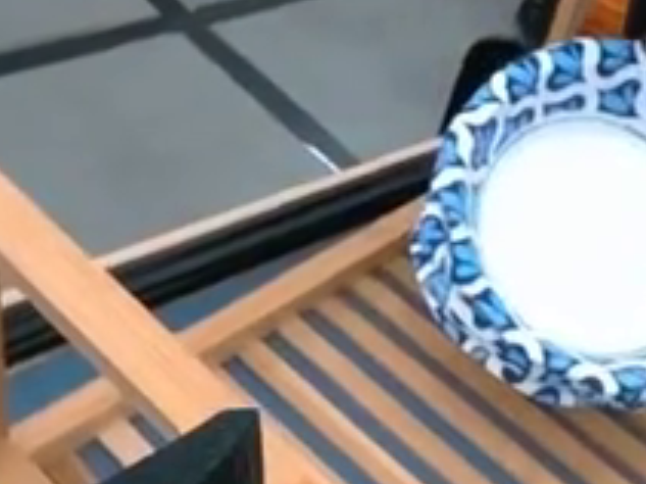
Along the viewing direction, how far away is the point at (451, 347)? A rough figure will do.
53 centimeters.
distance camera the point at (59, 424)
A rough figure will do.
44 centimeters.
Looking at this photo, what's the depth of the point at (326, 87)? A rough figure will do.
254 centimeters.
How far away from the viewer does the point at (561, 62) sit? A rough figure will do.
49 centimeters.
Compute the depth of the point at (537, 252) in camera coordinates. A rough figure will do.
49 centimeters.
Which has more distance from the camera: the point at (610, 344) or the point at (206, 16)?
The point at (206, 16).
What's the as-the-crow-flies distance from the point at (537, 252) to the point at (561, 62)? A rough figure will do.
10 centimeters.
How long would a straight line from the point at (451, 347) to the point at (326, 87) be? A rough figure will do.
205 centimeters.
